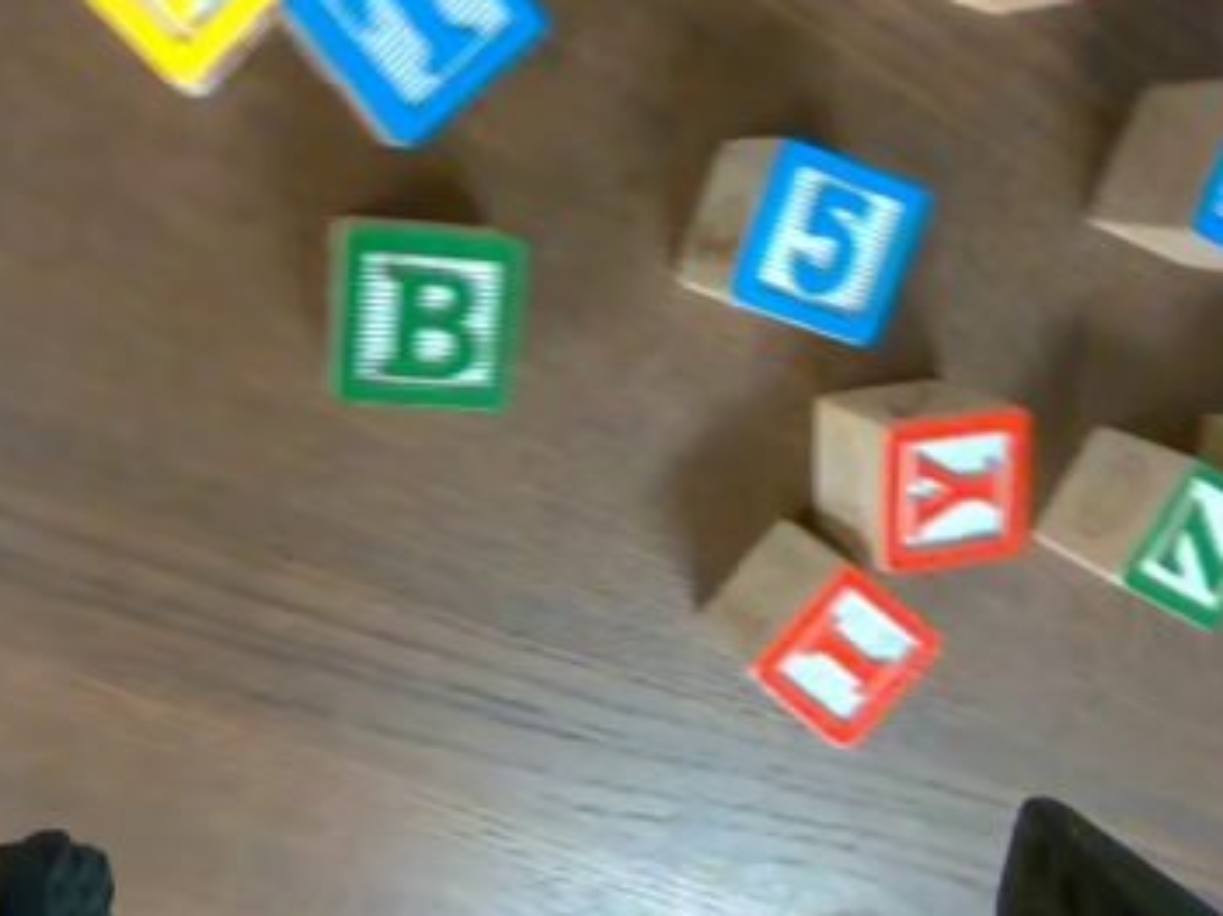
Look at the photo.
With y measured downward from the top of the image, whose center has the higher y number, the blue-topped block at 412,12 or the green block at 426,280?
the green block

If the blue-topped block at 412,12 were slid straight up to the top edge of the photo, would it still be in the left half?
yes

